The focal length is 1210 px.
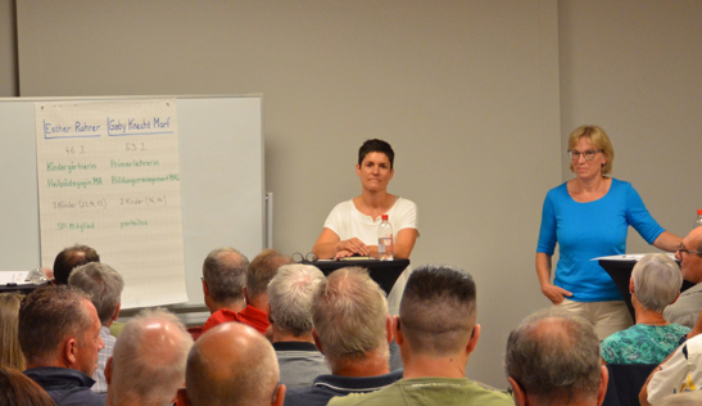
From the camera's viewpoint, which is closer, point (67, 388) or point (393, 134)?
point (67, 388)

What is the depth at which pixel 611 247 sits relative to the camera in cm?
649

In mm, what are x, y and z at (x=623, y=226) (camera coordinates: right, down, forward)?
(1452, 127, 6493)

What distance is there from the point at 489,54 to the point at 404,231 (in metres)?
1.39

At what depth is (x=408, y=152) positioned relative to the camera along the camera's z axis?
23.8 feet

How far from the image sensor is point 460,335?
2.77 meters

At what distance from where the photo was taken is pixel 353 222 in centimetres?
675

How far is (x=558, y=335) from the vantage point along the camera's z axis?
91.9 inches

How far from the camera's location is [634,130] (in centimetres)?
747

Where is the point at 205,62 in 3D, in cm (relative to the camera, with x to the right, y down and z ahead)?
(-84, -82, 704)

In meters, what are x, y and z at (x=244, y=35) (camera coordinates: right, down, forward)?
(-0.62, -0.98, 7.07)

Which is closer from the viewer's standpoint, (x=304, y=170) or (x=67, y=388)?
(x=67, y=388)

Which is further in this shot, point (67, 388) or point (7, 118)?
point (7, 118)

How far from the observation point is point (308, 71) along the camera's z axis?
7158 millimetres

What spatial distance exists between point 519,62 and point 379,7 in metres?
0.91

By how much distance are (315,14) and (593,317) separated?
239 centimetres

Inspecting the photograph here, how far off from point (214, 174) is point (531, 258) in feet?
6.62

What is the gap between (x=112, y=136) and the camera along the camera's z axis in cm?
664

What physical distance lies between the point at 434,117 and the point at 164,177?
66.0 inches

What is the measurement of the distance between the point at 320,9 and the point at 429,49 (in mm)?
694

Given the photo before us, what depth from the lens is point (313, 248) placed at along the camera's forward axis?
6828mm
